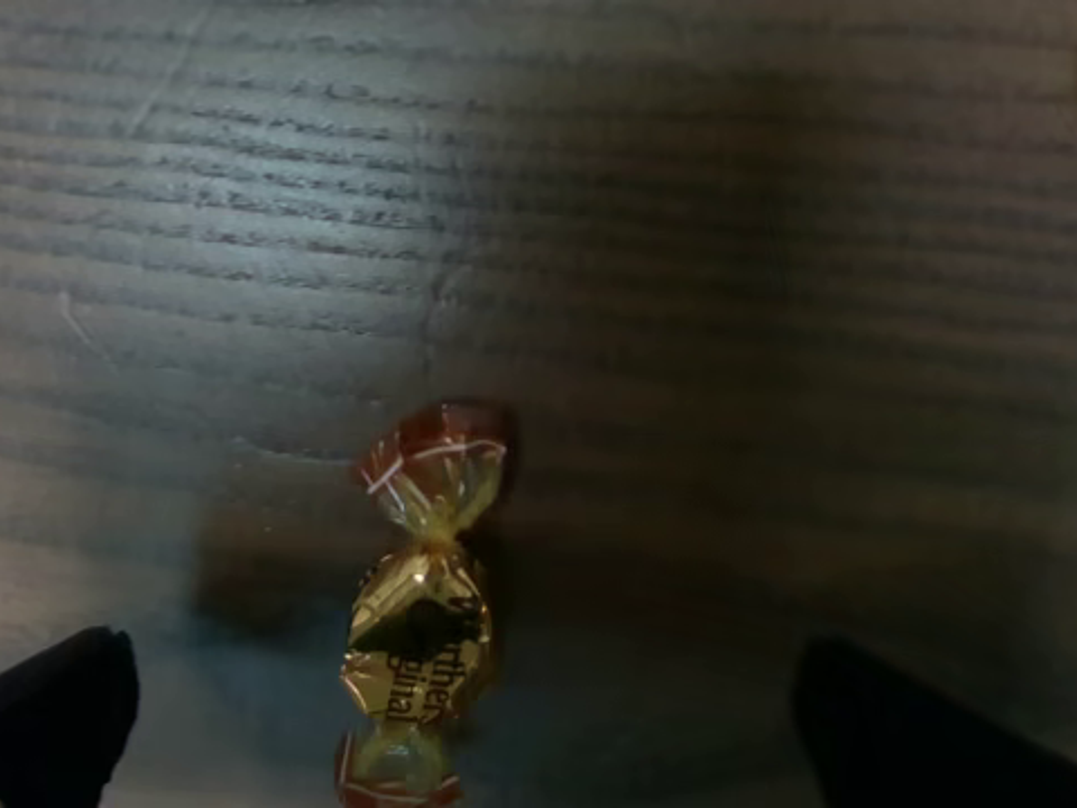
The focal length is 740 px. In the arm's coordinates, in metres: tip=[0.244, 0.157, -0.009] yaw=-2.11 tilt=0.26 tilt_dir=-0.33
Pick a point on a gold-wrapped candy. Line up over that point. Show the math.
Gold-wrapped candy: at (429, 470)
Going straight down, the gripper lands at: (476, 636)
Error right in the picture ≈ -0.006 m
Error up in the picture ≈ 0.024 m
Picture right, in the arm's axes = (cos(yaw), sin(yaw)) = (cos(-2.11), sin(-2.11)) = (-0.513, -0.858)
Picture up, in the arm's axes = (-sin(yaw), cos(yaw)) = (0.858, -0.513)
Move = error right · picture right + error up · picture up = -0.006 · (-0.513, -0.858) + 0.024 · (0.858, -0.513) = (0.024, -0.007) m
New position = tip + move = (0.244, 0.157) + (0.024, -0.007) = (0.268, 0.150) m
Length of the move = √(0.024² + (-0.007)²) = 0.025 m
Lined up before moving (within 0.02 m)? 0.025 ≥ 0.02, so no
